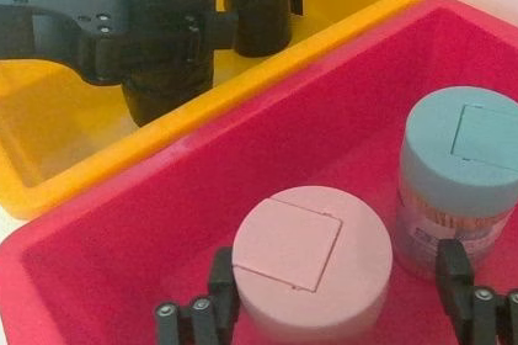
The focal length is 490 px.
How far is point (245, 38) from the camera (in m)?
0.304
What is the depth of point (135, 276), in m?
0.210
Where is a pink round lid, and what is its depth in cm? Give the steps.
Position in the image: (310, 248)
Edge pixels: (234, 263), (390, 263)
Apparent size = 390 - 234 = 156 px
Actual size ~ 4.9 cm
Distance from the camera = focal length * actual size / apparent size = 490 * 4.9 / 156 = 15.4 cm
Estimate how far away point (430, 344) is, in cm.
21.4
